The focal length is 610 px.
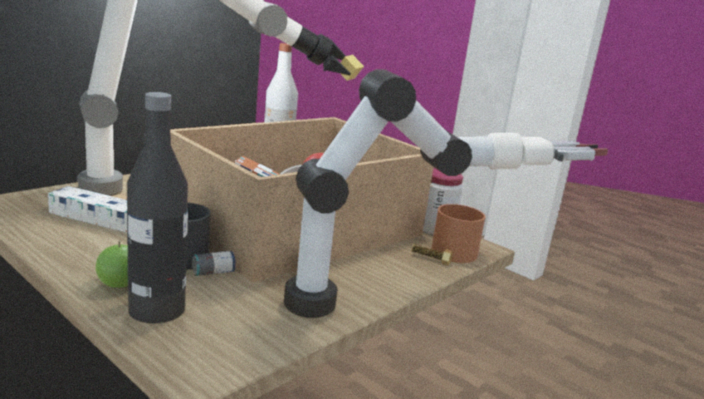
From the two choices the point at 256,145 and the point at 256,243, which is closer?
the point at 256,243

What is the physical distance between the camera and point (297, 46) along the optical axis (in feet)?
4.35

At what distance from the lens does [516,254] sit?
274.2 centimetres

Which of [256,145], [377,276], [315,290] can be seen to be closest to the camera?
[315,290]

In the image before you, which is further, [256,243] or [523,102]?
[523,102]

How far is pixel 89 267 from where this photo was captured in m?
0.94

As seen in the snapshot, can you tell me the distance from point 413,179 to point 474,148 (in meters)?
0.22

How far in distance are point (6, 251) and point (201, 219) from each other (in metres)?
0.33

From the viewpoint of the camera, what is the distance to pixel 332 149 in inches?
32.17

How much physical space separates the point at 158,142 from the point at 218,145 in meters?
0.42

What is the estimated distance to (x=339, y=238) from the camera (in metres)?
1.05

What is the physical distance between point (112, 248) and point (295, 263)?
11.21 inches

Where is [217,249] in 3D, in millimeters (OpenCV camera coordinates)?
(-225, 84, 1016)

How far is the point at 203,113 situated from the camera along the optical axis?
154.1 cm

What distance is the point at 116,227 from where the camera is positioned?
1070 mm

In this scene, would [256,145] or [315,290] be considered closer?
[315,290]

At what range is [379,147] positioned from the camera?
49.24 inches

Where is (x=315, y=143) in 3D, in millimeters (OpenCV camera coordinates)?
(-81, -123, 1331)

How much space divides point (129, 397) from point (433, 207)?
3.387 feet

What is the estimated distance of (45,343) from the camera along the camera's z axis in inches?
55.63

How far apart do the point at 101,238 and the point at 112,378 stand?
0.71 meters

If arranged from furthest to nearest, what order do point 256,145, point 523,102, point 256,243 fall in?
point 523,102 → point 256,145 → point 256,243

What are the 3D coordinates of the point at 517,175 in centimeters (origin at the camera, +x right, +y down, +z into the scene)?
(73.0, -10.4, 267.0)
